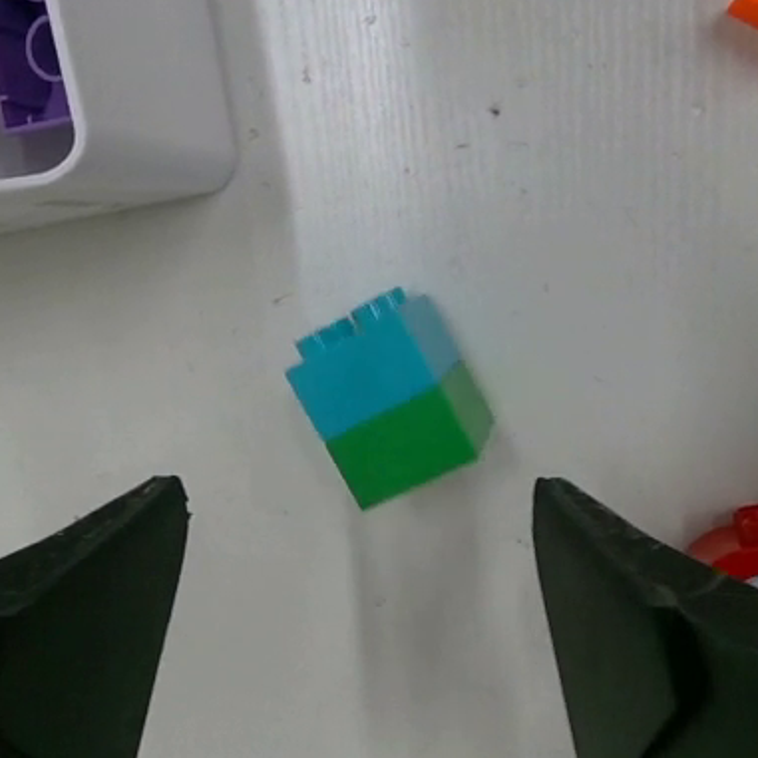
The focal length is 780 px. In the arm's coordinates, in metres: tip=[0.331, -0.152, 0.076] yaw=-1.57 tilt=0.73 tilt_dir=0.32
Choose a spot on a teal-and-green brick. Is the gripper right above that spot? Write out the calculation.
Teal-and-green brick: at (388, 400)
Spot straight below the gripper: (397, 453)
Error right in the picture ≈ -0.001 m
Error up in the picture ≈ 0.012 m
Picture right, in the arm's axes = (cos(yaw), sin(yaw)) = (cos(-1.57), sin(-1.57)) = (0.001, -1.000)
Picture up, in the arm's axes = (-sin(yaw), cos(yaw)) = (1.000, 0.001)
Move = error right × picture right + error up × picture up = -0.001 × (0.001, -1.000) + 0.012 × (1.000, 0.001) = (0.012, 0.001) m
Target = tip + move = (0.331, -0.152) + (0.012, 0.001) = (0.343, -0.151) m
Distance to move = √(0.012² + 0.001²) = 0.012 m
Lined up (within 0.02 m)? 0.012 < 0.02, so yes
